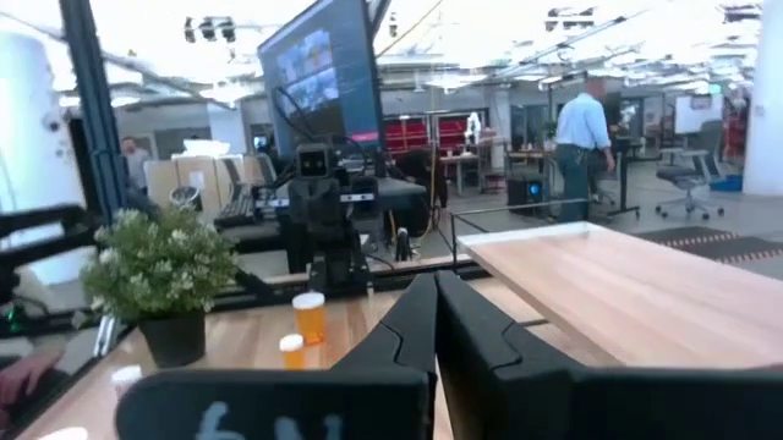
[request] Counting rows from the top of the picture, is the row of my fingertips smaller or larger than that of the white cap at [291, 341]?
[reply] smaller
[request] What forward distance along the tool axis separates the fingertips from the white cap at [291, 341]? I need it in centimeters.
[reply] ~29.1 cm
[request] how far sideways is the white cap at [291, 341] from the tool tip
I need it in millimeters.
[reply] left: 137 mm
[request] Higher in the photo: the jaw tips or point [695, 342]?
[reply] the jaw tips
